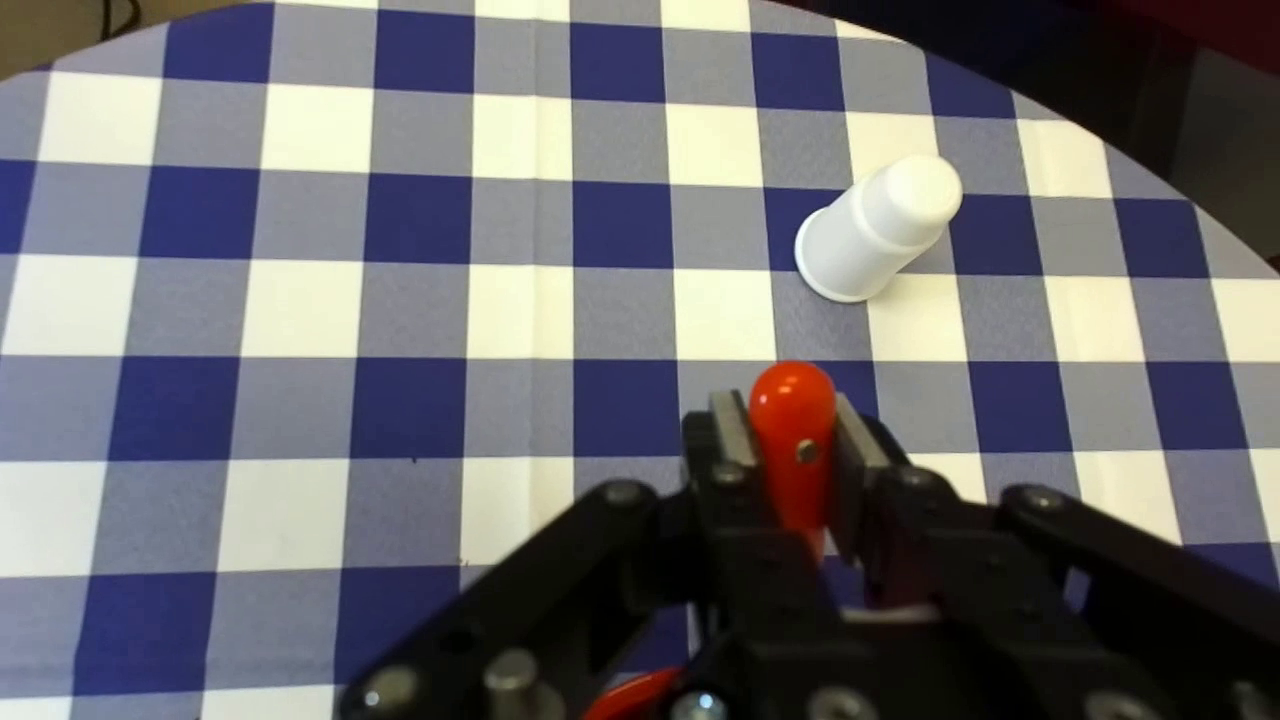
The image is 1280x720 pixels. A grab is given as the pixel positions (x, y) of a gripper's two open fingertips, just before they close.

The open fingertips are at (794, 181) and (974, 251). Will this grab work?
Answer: Yes

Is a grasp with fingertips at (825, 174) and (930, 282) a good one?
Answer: Yes

